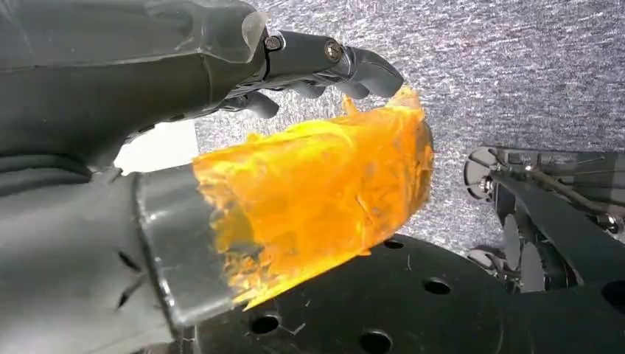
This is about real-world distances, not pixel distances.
distance between point <476, 138> and point <541, 107>: 10.0 centimeters
point <565, 87> or point <476, 138> farther away: Point <476, 138>
real distance point <565, 87> to point <422, 24>: 24.2 centimeters
point <459, 18> depth: 50.1 centimeters
3D distance between point <601, 327> and point <459, 18>: 49.5 centimeters
